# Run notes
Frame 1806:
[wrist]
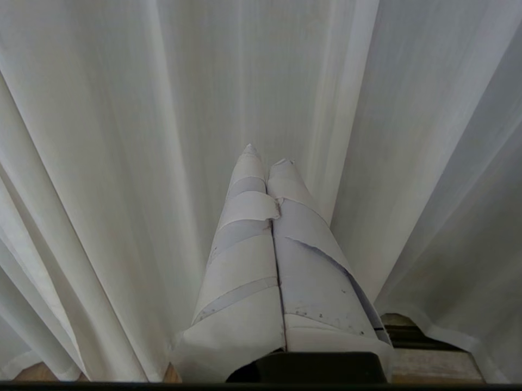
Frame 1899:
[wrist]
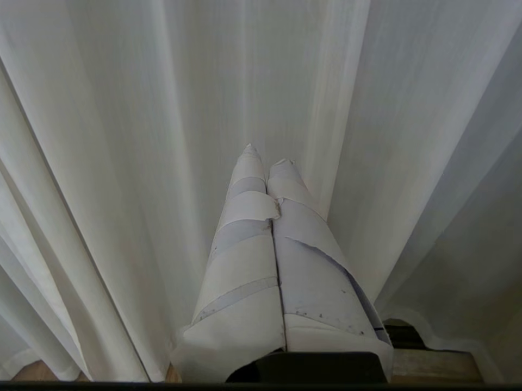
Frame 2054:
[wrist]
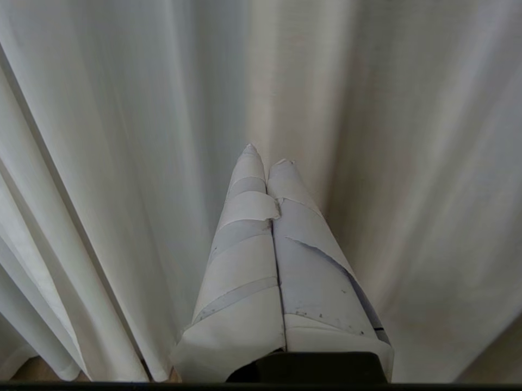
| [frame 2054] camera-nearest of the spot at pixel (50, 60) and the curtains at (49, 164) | spot at pixel (50, 60) |
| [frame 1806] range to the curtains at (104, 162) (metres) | 0.537 |
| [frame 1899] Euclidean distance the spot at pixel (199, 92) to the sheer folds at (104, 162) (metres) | 0.184 |
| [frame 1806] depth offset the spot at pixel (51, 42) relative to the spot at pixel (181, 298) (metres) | -0.486 |
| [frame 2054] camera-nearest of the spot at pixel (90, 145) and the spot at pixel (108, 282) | spot at pixel (90, 145) |
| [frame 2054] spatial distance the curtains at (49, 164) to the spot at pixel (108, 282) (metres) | 0.284 |
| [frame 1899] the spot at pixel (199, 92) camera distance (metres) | 0.497 |
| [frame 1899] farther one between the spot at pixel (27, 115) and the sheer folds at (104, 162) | sheer folds at (104, 162) |
